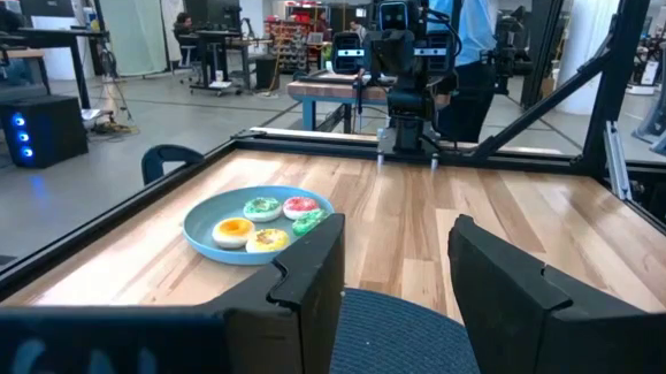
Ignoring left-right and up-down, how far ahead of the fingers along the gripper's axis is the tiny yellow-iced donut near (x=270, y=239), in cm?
28 centimetres
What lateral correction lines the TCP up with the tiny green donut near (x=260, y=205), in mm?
left 163 millimetres
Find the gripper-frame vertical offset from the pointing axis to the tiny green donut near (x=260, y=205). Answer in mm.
down 168 millimetres
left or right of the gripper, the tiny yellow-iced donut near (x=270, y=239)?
left
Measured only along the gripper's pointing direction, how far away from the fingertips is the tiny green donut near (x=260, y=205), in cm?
37 centimetres
